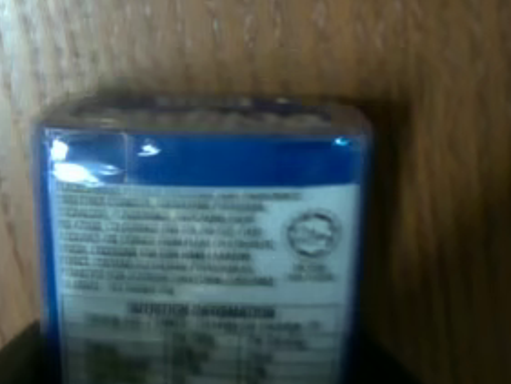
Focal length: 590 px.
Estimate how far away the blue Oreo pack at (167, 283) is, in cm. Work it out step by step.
Real span ≈ 4.0 cm
Opposite edges: (46, 283), (353, 283)
Span in the image = 353 - 46 = 307 px
Depth = focal length * real span / span in the image = 590 * 4.0 / 307 = 7.7 cm
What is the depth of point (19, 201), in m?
0.092
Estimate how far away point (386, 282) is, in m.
0.092
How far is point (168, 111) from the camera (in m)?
0.079
